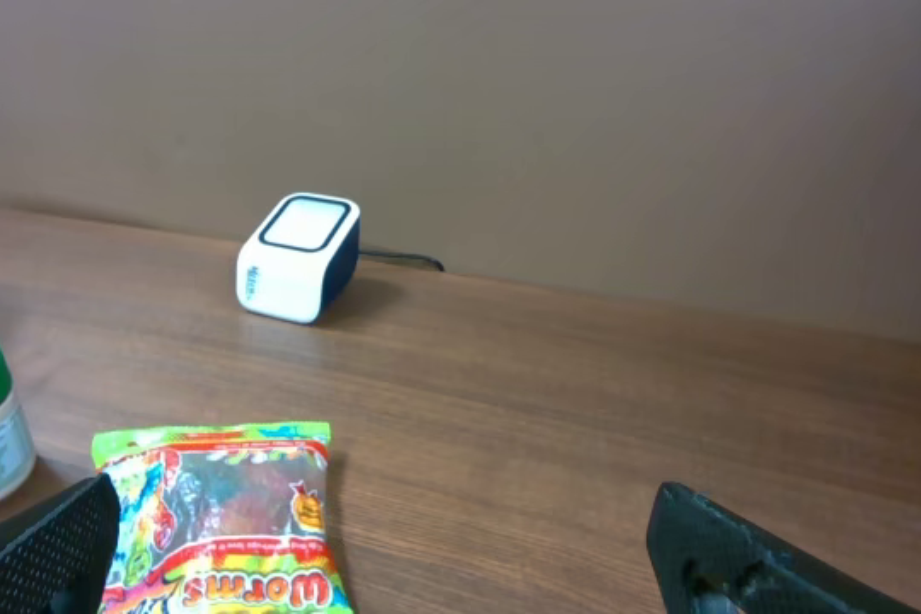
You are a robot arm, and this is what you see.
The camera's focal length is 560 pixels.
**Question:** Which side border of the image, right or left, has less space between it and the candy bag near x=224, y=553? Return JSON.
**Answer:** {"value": "left"}

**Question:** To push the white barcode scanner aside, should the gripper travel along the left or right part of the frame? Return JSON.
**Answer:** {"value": "left"}

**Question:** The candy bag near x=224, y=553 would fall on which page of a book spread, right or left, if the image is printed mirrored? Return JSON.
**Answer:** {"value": "right"}

